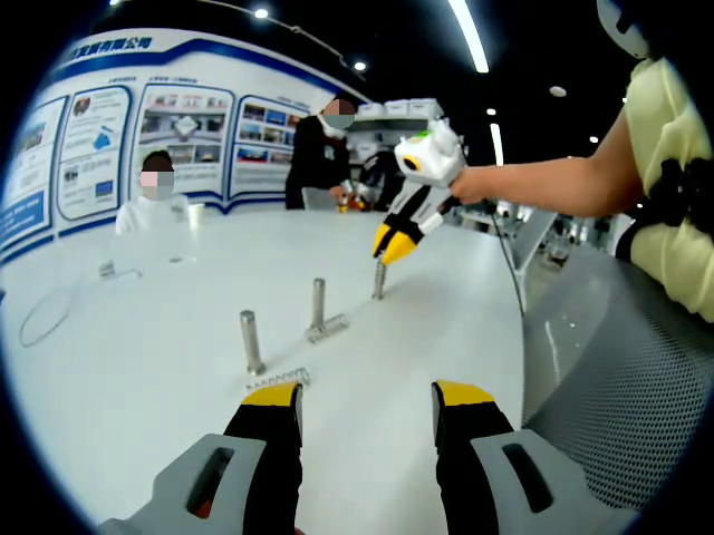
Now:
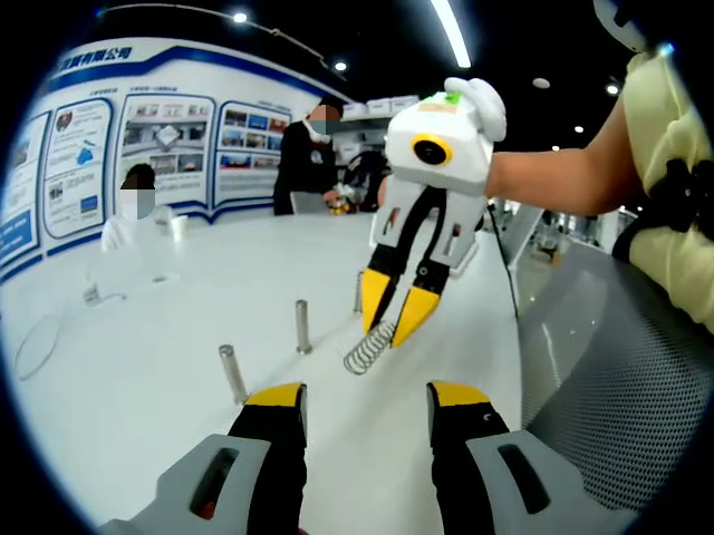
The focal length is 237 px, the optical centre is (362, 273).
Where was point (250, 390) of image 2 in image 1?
[264, 361]
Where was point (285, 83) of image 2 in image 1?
[304, 80]
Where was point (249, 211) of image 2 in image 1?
[263, 204]
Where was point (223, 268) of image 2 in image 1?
[239, 253]
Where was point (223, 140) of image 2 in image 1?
[241, 134]
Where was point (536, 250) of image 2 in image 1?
[546, 259]
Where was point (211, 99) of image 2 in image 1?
[230, 93]
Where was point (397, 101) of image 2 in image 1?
[416, 103]
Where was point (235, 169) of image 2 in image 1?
[252, 163]
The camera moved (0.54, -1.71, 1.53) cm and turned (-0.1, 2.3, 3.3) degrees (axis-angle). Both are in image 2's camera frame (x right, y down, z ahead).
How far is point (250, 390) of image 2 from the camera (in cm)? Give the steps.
In image 1: (264, 361)
Lens distortion: too large to triangulate
Estimated depth ≈ 17.4 cm
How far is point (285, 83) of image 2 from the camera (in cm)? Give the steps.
In image 1: (304, 80)
Lens distortion: too large to triangulate
Estimated depth ≈ 201.3 cm
